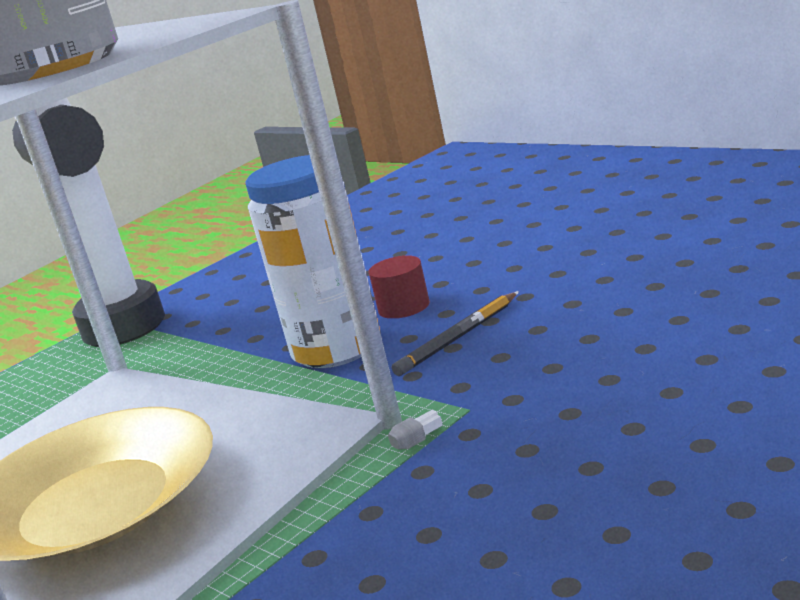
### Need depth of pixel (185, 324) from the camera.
About 37.0 in

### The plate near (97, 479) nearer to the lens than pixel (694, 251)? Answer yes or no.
Yes

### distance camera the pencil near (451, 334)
About 30.7 in

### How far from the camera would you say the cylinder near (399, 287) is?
About 33.0 in

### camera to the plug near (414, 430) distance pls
About 25.7 in

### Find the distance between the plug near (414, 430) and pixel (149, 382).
About 10.4 in

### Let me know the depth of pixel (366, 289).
About 25.5 in

